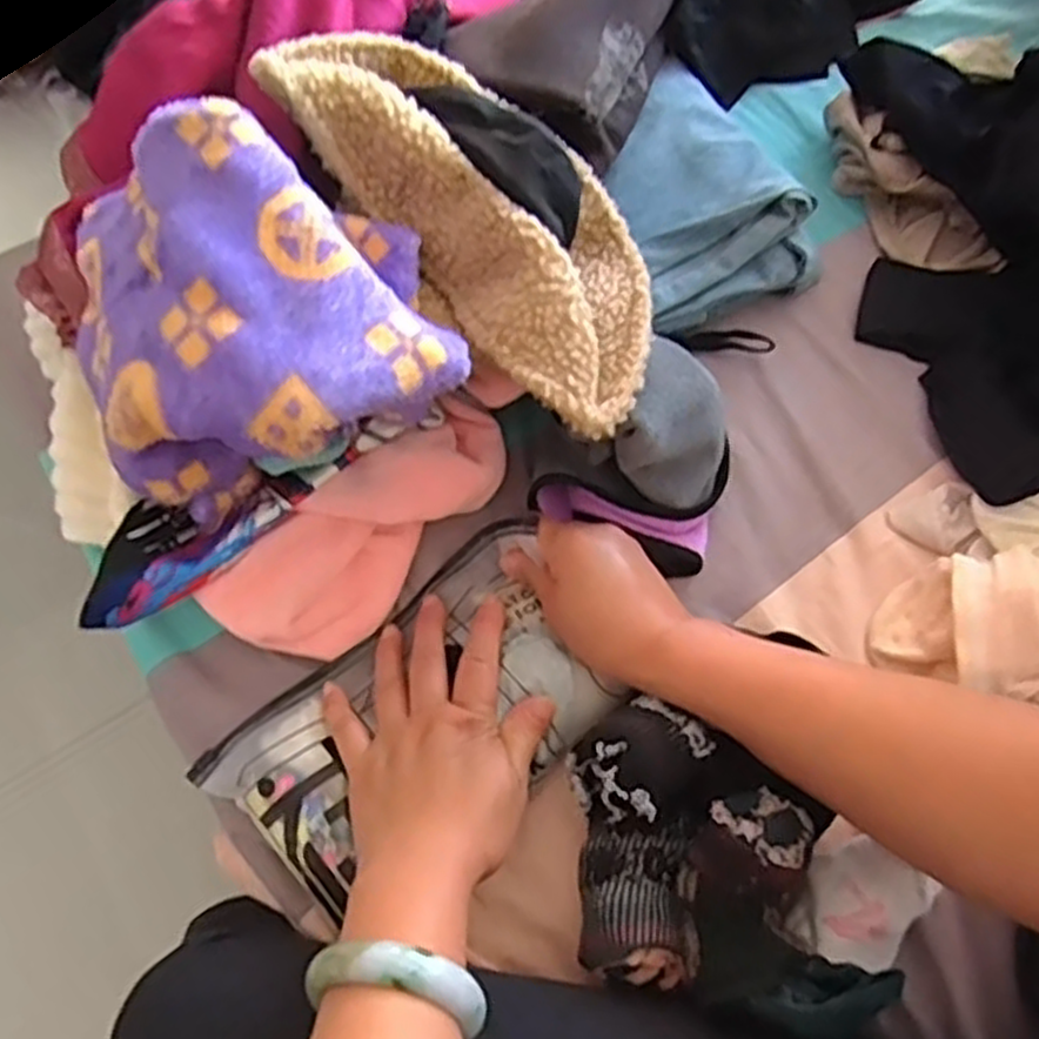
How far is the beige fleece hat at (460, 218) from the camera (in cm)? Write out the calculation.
Edges: (254, 54), (645, 363)
True size ≈ 28.0 cm
Size in pixels = sqrt((645 - 254)^2 + (363 - 54)^2) = 498 px
Focal length ≈ 890 px
Depth = focal length * true size / size in pixels = 890 * 28.0 / 498 = 50.0 cm
